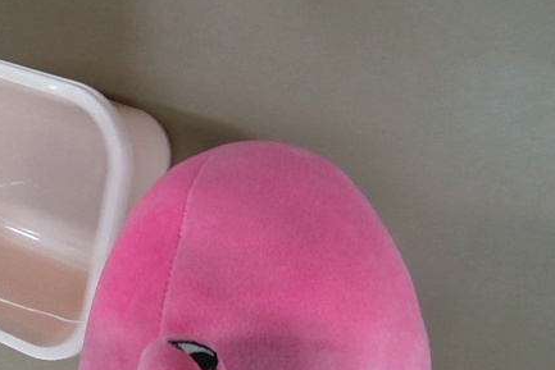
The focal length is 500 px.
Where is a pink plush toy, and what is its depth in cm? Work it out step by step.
Pixel: (253, 255)
Opposite edges: (80, 365), (410, 282)
Apparent size = √((410 - 80)² + (365 - 282)²) = 340 px
Physical size ≈ 13.0 cm
Depth = focal length · physical size / apparent size = 500 · 13.0 / 340 = 19.1 cm
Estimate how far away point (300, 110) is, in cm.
44.1
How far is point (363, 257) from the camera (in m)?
0.183
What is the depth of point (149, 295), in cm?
17.7
